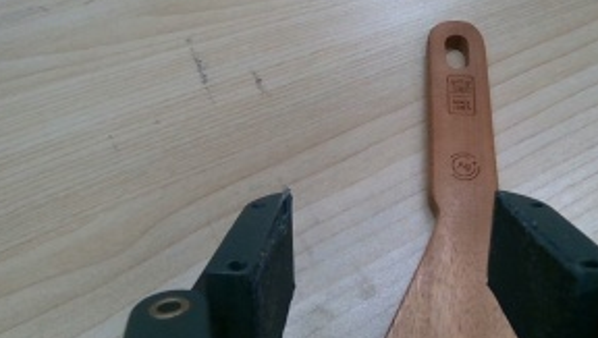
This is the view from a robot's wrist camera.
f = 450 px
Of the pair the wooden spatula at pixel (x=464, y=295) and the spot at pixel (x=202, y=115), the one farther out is the spot at pixel (x=202, y=115).
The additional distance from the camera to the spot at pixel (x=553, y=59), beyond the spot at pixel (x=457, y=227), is 45 millimeters.
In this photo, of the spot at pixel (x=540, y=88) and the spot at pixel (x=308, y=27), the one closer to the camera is the spot at pixel (x=540, y=88).
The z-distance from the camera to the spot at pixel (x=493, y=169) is 158 millimeters.
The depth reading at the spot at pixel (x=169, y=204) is 173 millimeters.
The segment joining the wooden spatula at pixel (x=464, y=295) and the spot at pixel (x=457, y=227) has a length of 24 millimeters.
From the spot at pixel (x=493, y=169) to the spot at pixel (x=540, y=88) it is 56 millimeters.
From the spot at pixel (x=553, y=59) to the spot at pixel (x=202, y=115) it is 155 millimeters.
